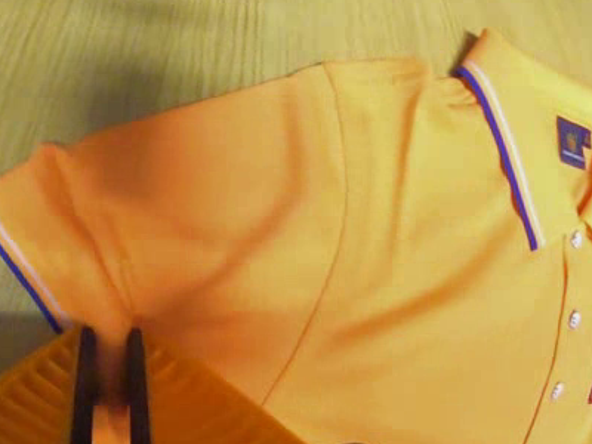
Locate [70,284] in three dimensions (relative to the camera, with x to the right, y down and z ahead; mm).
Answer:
(-70, 25, 139)

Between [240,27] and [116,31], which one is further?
[240,27]

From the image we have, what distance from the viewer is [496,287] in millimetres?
201

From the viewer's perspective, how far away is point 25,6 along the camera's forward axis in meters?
0.148

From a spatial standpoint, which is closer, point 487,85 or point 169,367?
point 169,367

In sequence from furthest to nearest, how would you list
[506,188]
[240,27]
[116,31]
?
[506,188] → [240,27] → [116,31]

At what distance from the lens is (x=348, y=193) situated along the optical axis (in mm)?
186

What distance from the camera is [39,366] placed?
11.3cm

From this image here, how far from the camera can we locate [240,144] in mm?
174

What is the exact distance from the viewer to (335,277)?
18.0 cm

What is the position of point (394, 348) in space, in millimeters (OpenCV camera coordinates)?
(41, 54, 175)

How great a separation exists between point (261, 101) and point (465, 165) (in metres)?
0.098

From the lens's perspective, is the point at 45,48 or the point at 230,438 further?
the point at 45,48

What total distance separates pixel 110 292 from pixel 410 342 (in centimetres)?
11.4

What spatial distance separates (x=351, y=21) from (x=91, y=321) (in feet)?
0.608

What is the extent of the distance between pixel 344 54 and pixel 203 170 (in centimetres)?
9.3

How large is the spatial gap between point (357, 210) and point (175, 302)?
7.8cm

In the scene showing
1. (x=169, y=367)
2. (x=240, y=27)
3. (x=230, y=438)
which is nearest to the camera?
(x=230, y=438)

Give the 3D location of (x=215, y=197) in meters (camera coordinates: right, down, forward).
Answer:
(-0.029, -0.010, 0.166)

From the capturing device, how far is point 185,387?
0.399 ft

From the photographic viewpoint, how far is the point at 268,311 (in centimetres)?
16.7

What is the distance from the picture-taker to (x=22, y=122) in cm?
14.2

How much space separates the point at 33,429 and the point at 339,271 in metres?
0.123
